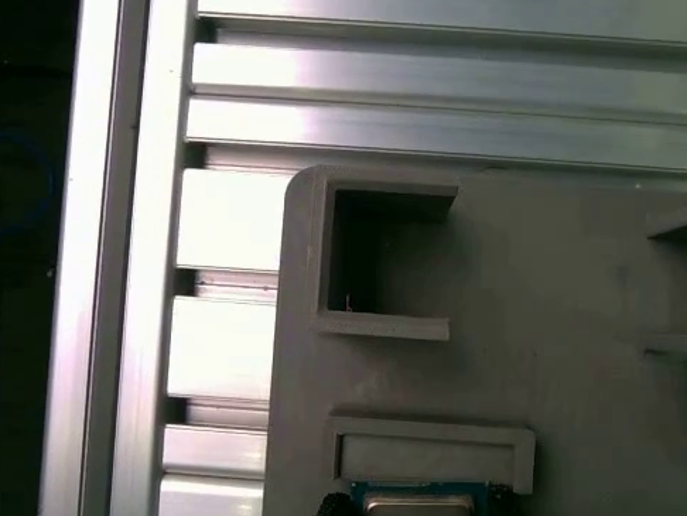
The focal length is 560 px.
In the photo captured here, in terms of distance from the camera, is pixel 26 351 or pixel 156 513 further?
pixel 26 351

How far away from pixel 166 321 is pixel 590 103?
0.15 meters

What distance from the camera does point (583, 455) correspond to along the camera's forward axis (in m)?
0.15

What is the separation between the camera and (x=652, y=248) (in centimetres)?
15.8

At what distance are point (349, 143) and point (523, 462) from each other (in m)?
0.11

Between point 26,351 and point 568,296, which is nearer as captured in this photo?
point 568,296

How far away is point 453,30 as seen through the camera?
6.94 inches

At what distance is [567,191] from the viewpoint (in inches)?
6.40

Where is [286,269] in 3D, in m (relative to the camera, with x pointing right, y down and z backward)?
(-0.017, 0.004, -0.170)

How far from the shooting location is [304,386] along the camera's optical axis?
164 mm

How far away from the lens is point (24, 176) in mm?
1096

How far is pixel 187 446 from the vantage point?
0.568ft

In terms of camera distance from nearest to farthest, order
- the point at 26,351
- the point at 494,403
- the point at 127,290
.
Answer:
1. the point at 494,403
2. the point at 127,290
3. the point at 26,351

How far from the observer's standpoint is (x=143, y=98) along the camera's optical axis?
18.4cm

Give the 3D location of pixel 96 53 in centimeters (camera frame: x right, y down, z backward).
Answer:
(-7.7, -6.4, -18.6)

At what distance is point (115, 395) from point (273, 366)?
2.15 inches

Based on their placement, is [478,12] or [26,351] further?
[26,351]

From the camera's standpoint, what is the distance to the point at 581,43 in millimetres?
173

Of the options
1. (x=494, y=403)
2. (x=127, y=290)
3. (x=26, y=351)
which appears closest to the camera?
(x=494, y=403)

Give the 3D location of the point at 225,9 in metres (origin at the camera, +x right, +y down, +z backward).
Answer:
(-0.037, -0.078, -0.184)

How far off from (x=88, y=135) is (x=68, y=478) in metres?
0.11

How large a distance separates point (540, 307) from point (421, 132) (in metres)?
0.07

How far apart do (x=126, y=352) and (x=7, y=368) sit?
1.06 meters
